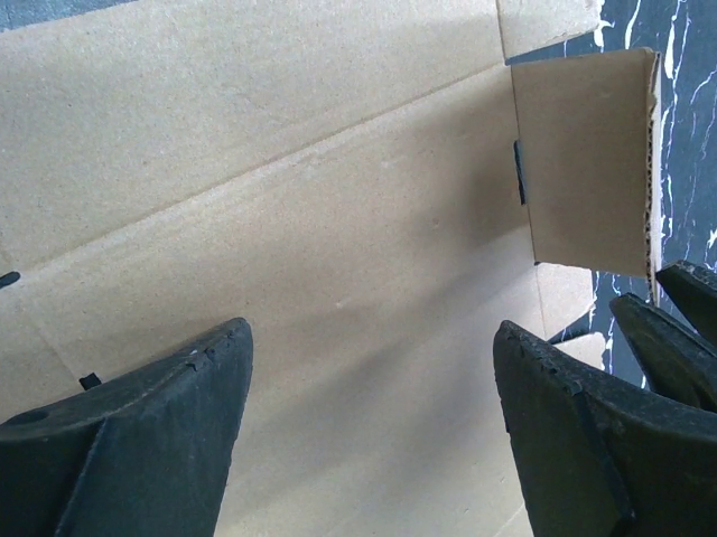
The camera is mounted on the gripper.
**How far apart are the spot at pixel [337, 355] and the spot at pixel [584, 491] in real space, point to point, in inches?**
About 4.1 inches.

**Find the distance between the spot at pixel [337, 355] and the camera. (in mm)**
About 176 millimetres.

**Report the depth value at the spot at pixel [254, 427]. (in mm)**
About 164 millimetres.

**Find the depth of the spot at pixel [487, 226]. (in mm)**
About 204 millimetres.

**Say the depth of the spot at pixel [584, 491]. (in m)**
About 0.082 metres.

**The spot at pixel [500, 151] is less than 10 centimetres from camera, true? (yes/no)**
No.

